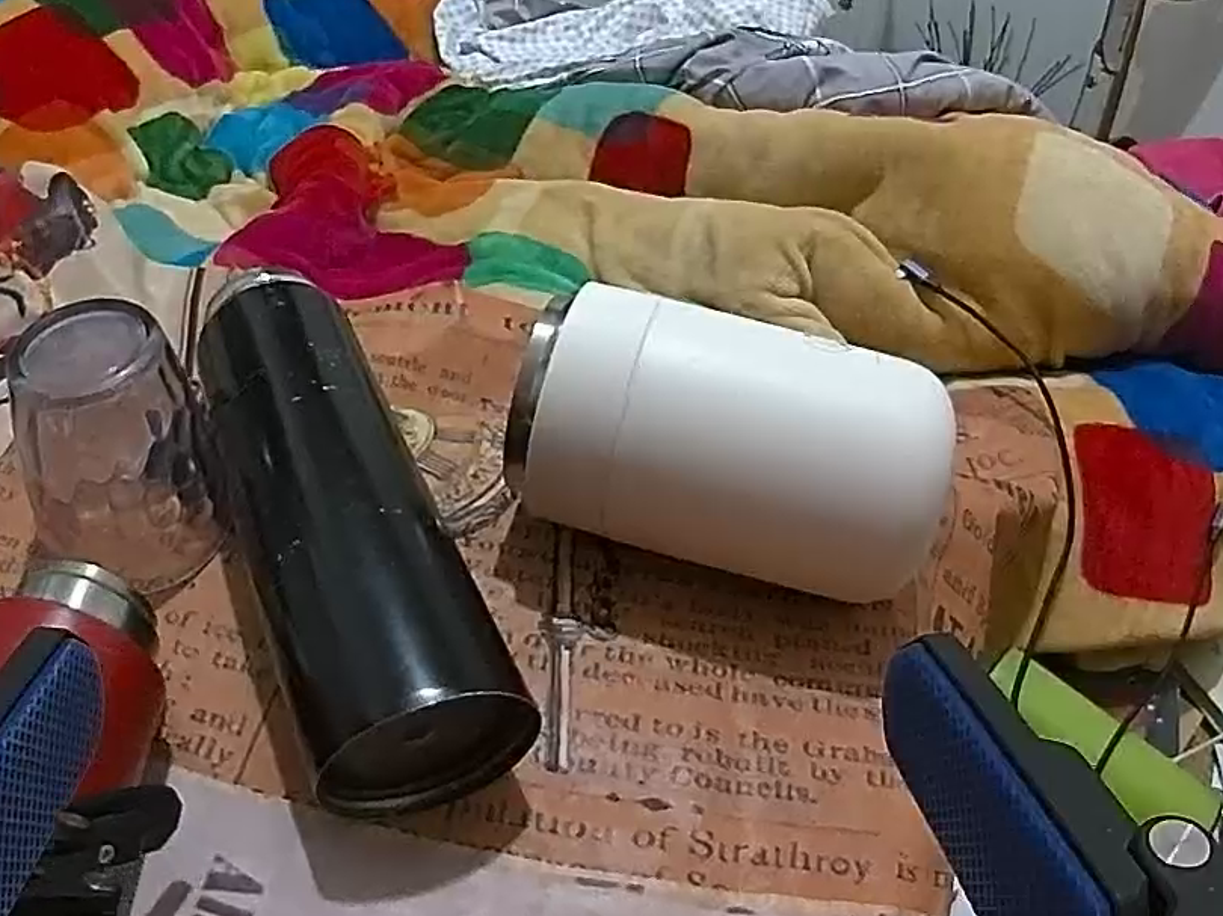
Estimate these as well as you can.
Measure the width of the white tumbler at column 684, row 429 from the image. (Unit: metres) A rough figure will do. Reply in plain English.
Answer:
Roughly 0.08 metres.
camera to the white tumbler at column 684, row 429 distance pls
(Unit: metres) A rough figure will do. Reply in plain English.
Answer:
It's about 0.28 metres away.
